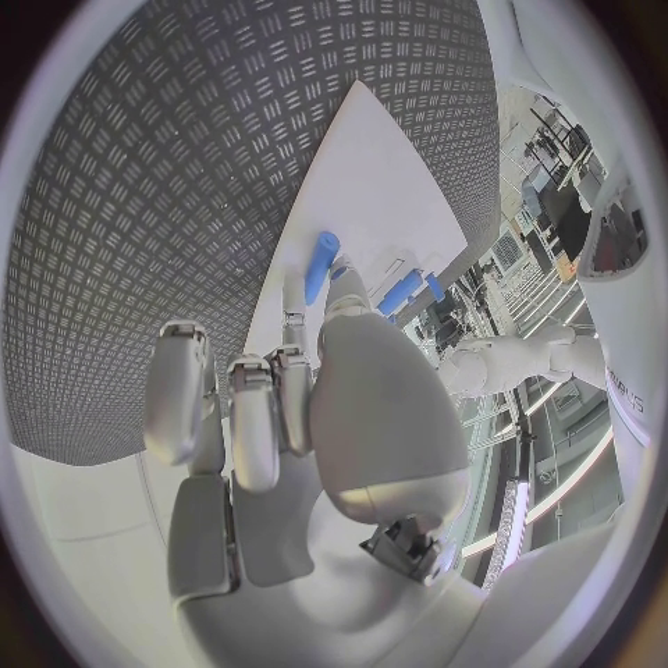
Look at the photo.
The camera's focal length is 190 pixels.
Does the gap between the lens and the spot at 457,185 exceed 0.08 m? Reply YES or NO.

YES.

How far back from the lens is the spot at 251,187 in m? Digits only.

0.074

Please tell me the depth of the spot at 174,213 as seen from the camera. (in m) Digits only.

0.061

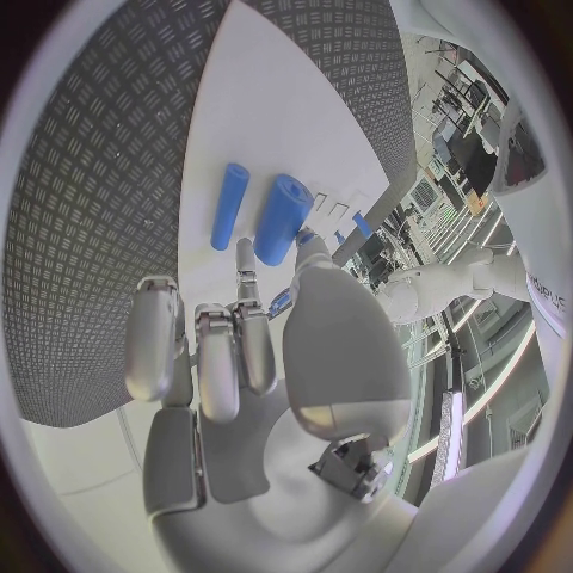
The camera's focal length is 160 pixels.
Does the gap between the lens and the spot at 172,273 exceed 0.3 m? Reply YES or NO.

NO.

How far back from the lens is the spot at 345,161 in m? Digits only.

0.148

Please tell me the depth of the spot at 153,241 as seen from the camera. (in m) Digits only.

0.090

